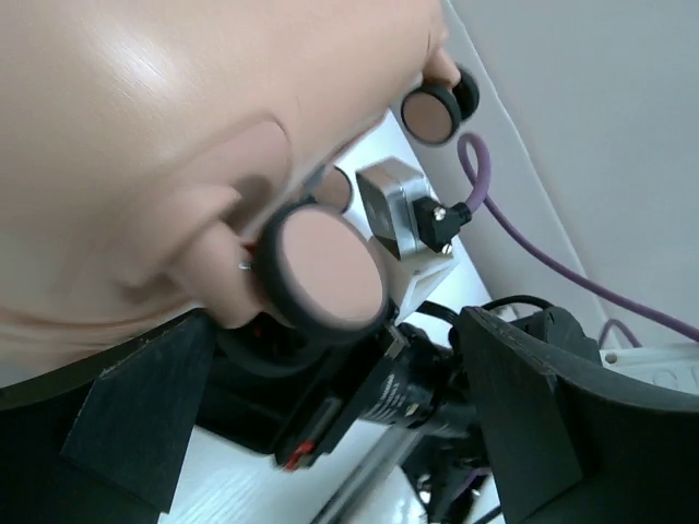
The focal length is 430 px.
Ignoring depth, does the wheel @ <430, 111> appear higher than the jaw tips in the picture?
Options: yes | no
yes
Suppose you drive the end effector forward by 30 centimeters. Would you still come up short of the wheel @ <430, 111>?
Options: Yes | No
No
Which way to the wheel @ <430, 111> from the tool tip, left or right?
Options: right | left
right
